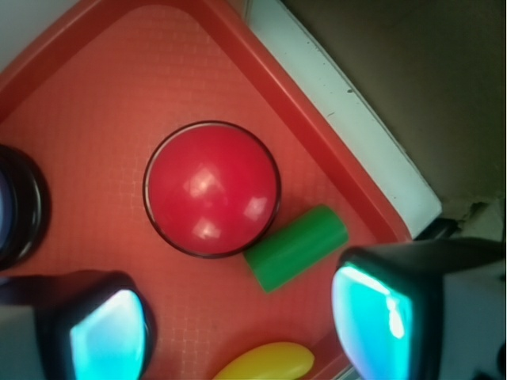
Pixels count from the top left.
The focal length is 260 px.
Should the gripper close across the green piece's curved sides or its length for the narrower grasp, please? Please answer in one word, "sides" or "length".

Sides

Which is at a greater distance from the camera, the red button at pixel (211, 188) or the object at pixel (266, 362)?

the object at pixel (266, 362)

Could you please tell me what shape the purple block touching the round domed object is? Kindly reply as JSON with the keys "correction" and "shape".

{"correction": "The block is green, not purple.", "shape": "cylinder"}

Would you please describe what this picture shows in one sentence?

Seen from above between two dark gripper fingers with glowing blue-green pads, a reddish tray holds a shiny red dome with a black rim, a green cylinder, a smooth yellow object and a dark round item at the left edge.

